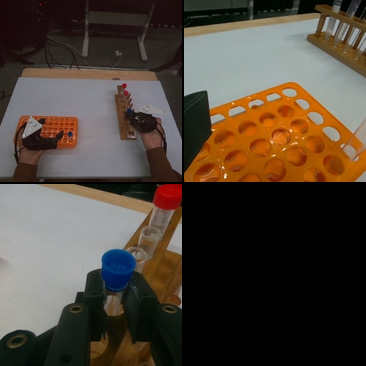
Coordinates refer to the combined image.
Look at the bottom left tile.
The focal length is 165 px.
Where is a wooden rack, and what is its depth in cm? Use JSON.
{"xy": [164, 271], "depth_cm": 22.5}
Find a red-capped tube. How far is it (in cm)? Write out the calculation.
Position in the image: (167, 201)
Endpoints: (153, 204), (172, 213)
Apparent span = sqrt((172 - 153)^2 + (213 - 204)^2) = 21 px
True span ≈ 1.7 cm
Depth = focal length * true span / apparent span = 165 * 1.7 / 21 = 13.4 cm
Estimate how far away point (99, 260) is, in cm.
26.5
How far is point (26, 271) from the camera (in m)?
0.251
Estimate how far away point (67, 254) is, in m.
0.275
